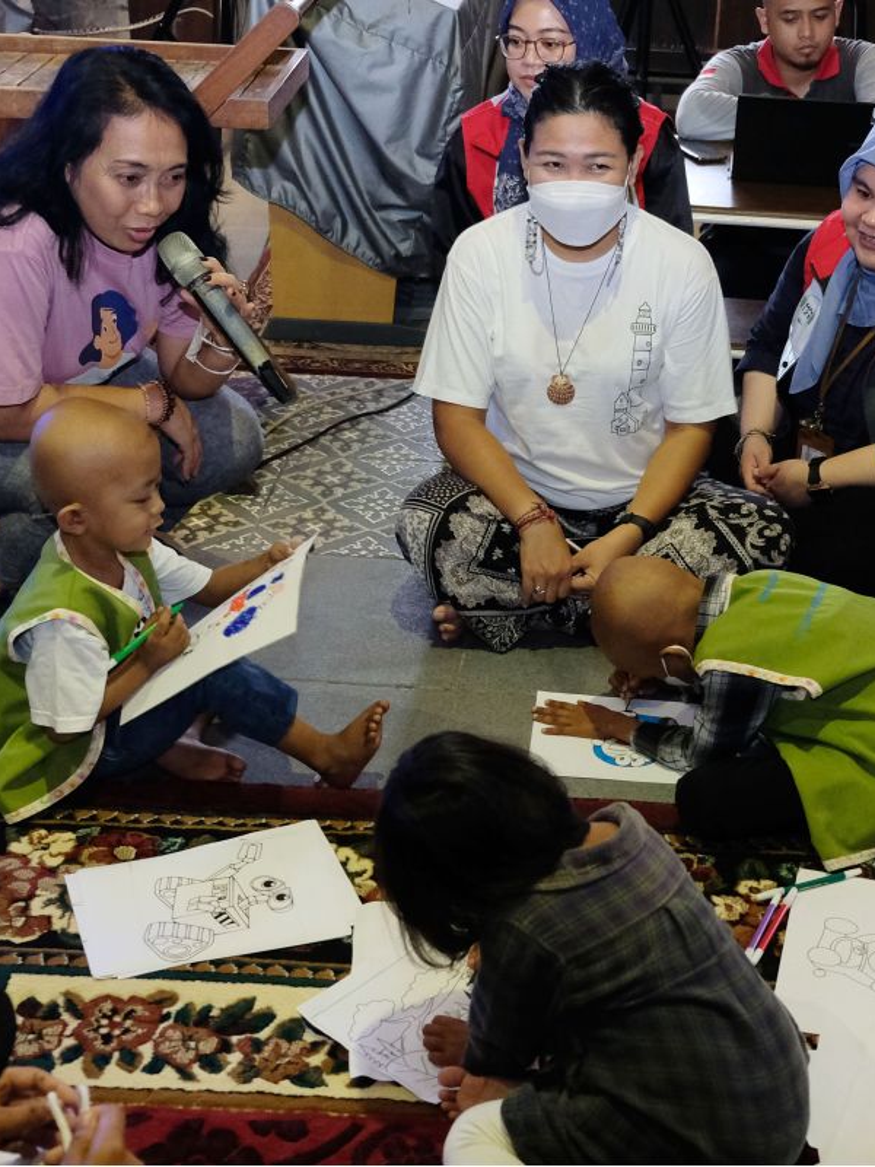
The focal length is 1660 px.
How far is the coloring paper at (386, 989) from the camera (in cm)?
230.9
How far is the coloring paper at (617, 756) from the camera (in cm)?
287.9
